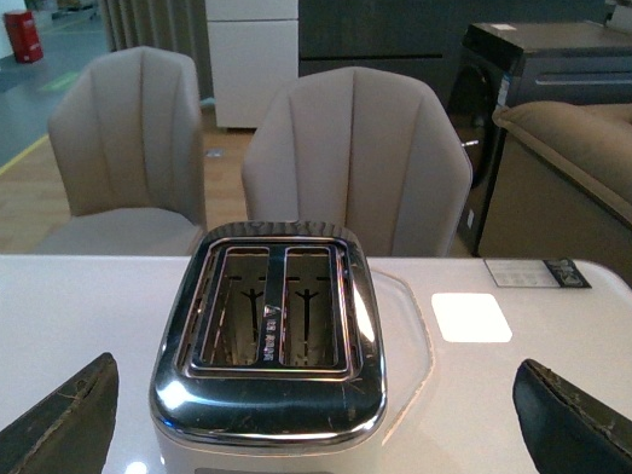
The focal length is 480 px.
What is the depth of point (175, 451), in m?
0.285
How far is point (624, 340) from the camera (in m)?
0.600
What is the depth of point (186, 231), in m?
1.404
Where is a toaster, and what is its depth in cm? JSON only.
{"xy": [268, 383], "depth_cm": 29.5}
